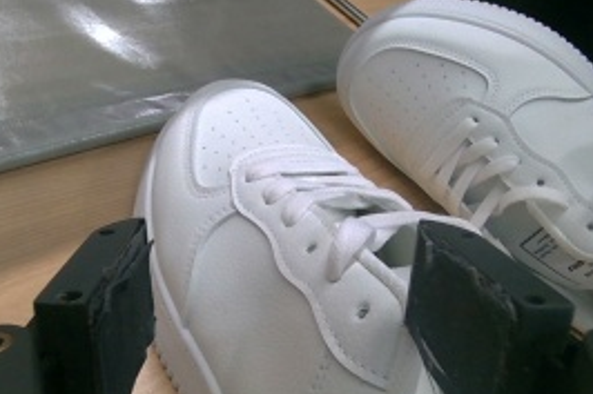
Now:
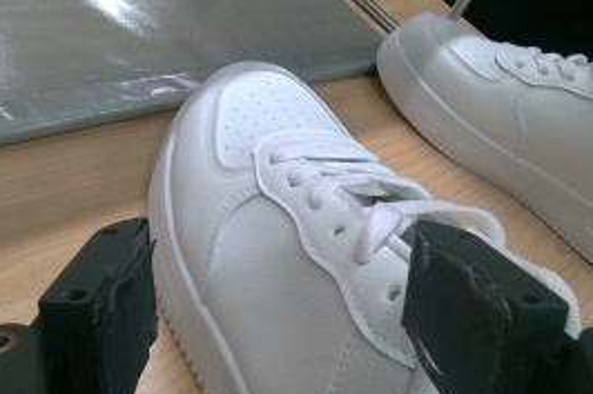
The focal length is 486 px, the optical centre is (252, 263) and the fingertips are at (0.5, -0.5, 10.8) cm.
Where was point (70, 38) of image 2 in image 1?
[55, 67]
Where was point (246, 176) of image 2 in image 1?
[222, 196]
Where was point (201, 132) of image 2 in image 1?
[179, 153]
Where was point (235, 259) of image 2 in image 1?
[212, 280]
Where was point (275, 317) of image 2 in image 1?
[252, 339]
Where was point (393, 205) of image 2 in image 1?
[365, 220]
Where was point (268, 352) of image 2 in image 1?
[247, 375]
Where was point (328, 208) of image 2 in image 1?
[302, 224]
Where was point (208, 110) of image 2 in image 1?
[186, 130]
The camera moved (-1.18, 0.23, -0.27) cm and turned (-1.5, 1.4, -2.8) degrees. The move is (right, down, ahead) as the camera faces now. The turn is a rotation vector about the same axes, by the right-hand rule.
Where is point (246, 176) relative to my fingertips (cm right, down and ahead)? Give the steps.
In image 1: (222, 196)
Lens distortion: small
Without the rotation = (222, 196) rotated by (1.5, -1.4, 2.8) degrees = (214, 181)
Disparity in x = 214 - 246 = -32 px
Pixels from centre = 214 - 252 = -38 px
Depth = (focal length × move right - pixels from centre × move ahead) / disparity = (486 × (-1.18) - (-38) × (-0.27)) / (-32) = (-573.48 - 10.26) / (-32) = -583.74 / (-32) = 18.2 cm
Right of the camera = (x - centre x) × depth / focal length = (246 - 252) × 18.2 / 486 = -0.2 cm
Down from the camera = (y - centre y) × depth / focal length = (176 - 263) × 18.2 / 486 = -3.3 cm
From the fingertips = (right, down, depth) - fingertips = (-0.2, -3.3, 18.2) - (0.5, -0.5, 10.8) = (-0.7, -2.8, 7.4) cm
Between the fingers? no
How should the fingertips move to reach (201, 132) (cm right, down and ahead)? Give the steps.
In image 1: (179, 153)
Lens distortion: small
Without the rotation = (179, 153) rotated by (1.5, -1.4, 2.8) degrees = (172, 135)
Disparity in x = 172 - 201 = -29 px
Pixels from centre = 172 - 252 = -80 px
Depth = (focal length × move right - pixels from centre × move ahead) / disparity = (486 × (-1.18) - (-80) × (-0.27)) / (-29) = (-573.48 - 21.6) / (-29) = -595.08 / (-29) = 20.5 cm
Right of the camera = (x - centre x) × depth / focal length = (201 - 252) × 20.5 / 486 = -2.2 cm
Down from the camera = (y - centre y) × depth / focal length = (132 - 263) × 20.5 / 486 = -5.5 cm
From the fingertips = (right, down, depth) - fingertips = (-2.2, -5.5, 20.5) - (0.5, -0.5, 10.8) = (-2.7, -5.0, 9.7) cm
Between the fingers? no
